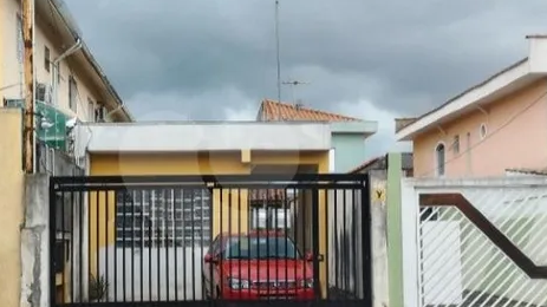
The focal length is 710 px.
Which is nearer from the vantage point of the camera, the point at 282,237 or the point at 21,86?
the point at 282,237

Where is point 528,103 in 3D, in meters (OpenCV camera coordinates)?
(7.36, -1.43, 21.47)

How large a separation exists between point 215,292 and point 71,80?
40.0 ft

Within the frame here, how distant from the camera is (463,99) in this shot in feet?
80.7

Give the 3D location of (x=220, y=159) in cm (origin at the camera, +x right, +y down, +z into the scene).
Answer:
(-123, 15, 1636)

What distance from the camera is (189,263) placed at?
30.1ft

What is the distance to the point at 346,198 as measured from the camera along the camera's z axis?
9.33 meters

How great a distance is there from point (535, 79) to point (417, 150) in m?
11.2

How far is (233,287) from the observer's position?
916cm

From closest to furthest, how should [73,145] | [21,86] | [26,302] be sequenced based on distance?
[26,302] → [21,86] → [73,145]

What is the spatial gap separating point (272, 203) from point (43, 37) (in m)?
8.82

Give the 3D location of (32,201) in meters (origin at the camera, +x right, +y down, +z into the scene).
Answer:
(-2.97, 0.59, 8.54)

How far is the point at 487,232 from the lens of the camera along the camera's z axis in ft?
28.8

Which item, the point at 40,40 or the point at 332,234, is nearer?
the point at 332,234

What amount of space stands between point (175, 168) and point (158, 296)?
7424mm

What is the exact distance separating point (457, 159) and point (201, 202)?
1910 centimetres

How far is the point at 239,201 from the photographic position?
9221mm

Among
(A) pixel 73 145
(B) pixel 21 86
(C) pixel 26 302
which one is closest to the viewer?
(C) pixel 26 302

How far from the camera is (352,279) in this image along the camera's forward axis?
926cm

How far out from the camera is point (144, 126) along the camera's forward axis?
15921 millimetres

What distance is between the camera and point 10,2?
13715 mm

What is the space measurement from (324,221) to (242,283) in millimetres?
1335
